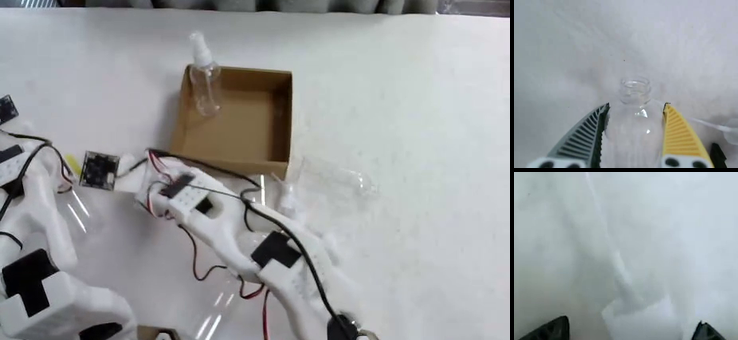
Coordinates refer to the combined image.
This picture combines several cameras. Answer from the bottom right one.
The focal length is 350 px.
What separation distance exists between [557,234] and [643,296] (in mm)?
43

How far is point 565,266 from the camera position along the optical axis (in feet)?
0.437

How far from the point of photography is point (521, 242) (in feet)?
0.417

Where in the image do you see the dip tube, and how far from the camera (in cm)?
(620, 269), 14.2 cm

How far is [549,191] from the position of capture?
132 mm

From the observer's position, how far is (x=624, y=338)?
0.139m

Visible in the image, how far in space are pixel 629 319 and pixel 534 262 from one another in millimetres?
44

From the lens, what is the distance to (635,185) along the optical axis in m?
0.148

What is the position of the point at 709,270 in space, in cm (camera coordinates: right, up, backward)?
(3.6, -0.7, -15.9)

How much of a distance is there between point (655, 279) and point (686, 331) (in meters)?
0.026

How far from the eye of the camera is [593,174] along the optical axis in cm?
14.0

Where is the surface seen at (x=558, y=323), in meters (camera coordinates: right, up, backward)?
(-0.024, -0.024, -0.123)

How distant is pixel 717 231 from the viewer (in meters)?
0.164

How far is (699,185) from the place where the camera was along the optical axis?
0.162 m

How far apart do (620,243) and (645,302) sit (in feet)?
0.085
